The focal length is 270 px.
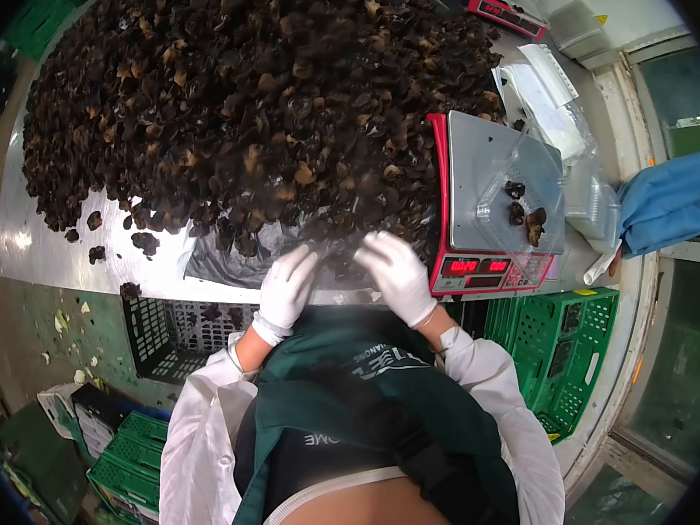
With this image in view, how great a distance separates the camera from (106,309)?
1068 millimetres

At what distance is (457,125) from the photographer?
355 millimetres

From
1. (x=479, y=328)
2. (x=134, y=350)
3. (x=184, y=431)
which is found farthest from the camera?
(x=479, y=328)

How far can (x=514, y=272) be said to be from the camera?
450 millimetres

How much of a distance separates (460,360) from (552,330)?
15.16 inches

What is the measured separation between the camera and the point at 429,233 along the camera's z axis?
463 millimetres

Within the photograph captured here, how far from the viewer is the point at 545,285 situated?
1.736ft

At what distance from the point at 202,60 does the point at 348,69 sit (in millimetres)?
204

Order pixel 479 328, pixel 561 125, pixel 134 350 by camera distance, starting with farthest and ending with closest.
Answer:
pixel 479 328 > pixel 134 350 > pixel 561 125

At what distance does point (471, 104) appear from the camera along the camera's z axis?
1.382 ft

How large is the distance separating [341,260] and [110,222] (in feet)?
1.587

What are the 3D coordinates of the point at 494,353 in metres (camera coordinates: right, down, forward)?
(0.220, 0.138, 0.349)

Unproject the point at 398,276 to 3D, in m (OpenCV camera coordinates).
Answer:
(0.067, 0.019, 0.368)

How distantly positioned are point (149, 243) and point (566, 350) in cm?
128.0

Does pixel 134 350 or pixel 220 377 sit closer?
pixel 220 377

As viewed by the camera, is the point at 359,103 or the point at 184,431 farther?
the point at 359,103

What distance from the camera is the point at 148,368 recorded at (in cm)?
69.2

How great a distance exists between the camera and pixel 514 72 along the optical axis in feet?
1.549

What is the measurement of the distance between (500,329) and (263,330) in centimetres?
70.8

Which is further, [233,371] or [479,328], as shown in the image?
[479,328]

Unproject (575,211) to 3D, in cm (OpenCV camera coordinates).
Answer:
(52.4, -11.6, 45.3)

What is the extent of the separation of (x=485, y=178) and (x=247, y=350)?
45.7cm

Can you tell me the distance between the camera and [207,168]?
361mm
